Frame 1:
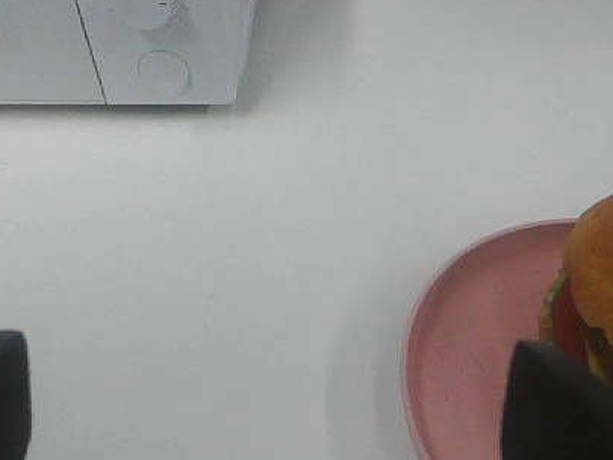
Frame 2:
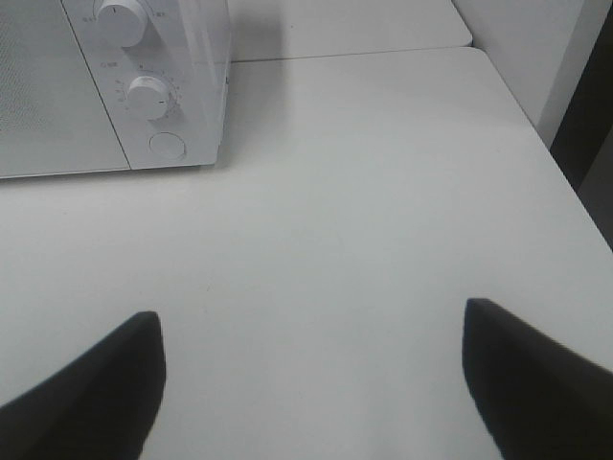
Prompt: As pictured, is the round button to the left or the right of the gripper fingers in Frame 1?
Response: Left.

